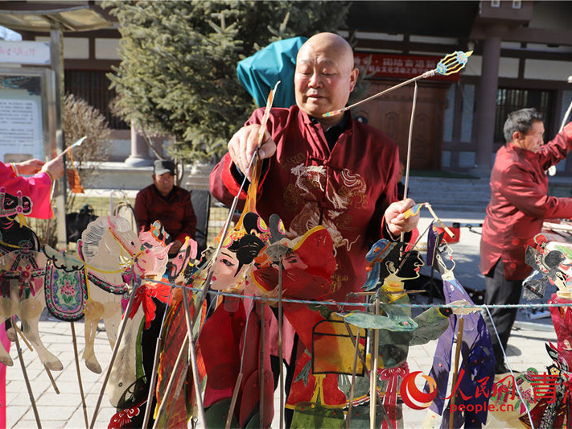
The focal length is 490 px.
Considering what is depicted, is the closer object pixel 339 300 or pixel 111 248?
pixel 111 248

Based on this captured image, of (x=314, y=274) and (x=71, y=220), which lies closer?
(x=314, y=274)

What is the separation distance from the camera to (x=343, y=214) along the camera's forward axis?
1.50 m

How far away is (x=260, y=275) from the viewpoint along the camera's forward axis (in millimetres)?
1130

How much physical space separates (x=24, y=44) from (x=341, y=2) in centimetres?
373

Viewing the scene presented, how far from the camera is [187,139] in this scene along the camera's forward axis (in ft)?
18.1

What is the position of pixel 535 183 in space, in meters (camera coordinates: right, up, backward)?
(1.37, 0.17, -2.65)

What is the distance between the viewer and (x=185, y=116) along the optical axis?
5.65m

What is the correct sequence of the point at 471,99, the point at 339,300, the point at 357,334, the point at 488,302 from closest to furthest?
the point at 357,334 → the point at 339,300 → the point at 488,302 → the point at 471,99

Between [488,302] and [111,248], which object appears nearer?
[111,248]

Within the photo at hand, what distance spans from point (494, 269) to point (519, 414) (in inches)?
72.8

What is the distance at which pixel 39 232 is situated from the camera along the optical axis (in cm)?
543

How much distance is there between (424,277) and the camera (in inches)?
164

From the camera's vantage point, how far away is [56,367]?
50.4 inches

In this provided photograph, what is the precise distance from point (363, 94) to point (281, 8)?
130 centimetres

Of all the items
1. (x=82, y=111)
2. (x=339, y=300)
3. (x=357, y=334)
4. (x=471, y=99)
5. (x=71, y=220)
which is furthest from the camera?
(x=471, y=99)

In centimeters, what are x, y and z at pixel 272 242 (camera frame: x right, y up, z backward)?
(-3, -6, -106)

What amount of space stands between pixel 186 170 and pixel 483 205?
6051 mm

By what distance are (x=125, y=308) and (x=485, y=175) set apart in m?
10.5

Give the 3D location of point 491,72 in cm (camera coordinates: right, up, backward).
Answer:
(424, 295, -1002)

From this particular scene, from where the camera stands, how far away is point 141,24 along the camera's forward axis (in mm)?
5747

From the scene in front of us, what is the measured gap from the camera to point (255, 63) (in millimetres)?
3419

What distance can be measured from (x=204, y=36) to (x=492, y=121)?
7373mm
